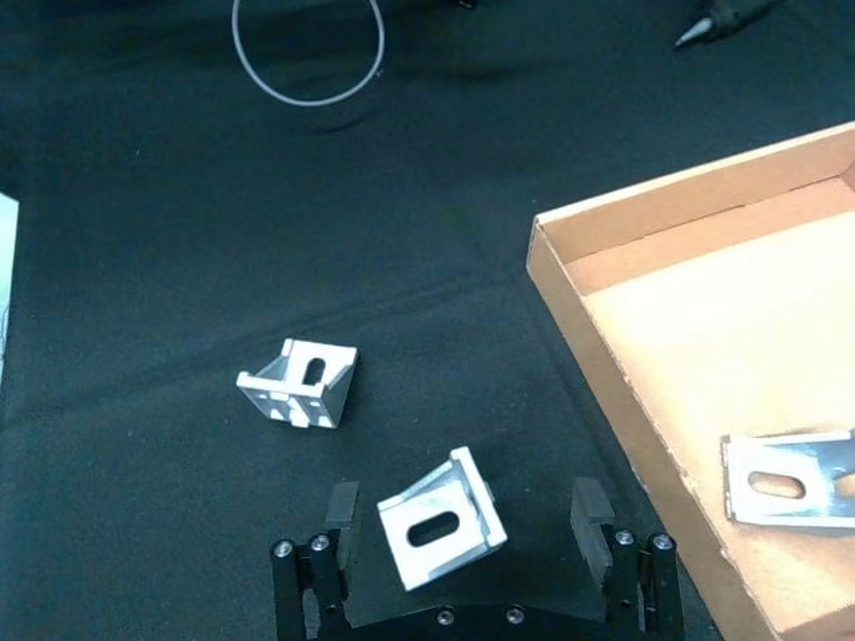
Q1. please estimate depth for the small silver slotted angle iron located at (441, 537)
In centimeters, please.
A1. Depth: 21.5 centimeters.

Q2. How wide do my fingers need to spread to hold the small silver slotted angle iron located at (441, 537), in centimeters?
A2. Something like 3.6 centimeters.

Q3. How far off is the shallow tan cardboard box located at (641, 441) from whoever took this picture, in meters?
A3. Somewhere near 0.209 meters.

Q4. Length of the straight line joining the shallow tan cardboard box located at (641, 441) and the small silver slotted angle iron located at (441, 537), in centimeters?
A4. ~9.0 centimeters

